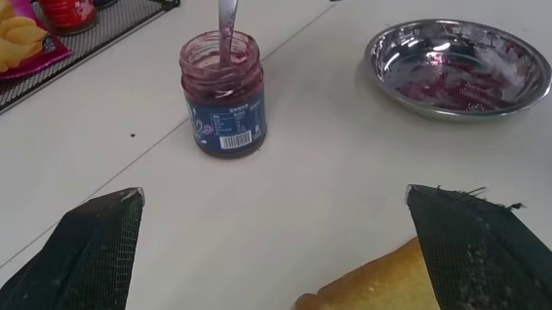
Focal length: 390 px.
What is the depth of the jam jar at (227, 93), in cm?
26.5
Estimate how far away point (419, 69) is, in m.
0.338
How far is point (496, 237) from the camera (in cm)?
6.8
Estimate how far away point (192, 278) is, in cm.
23.1
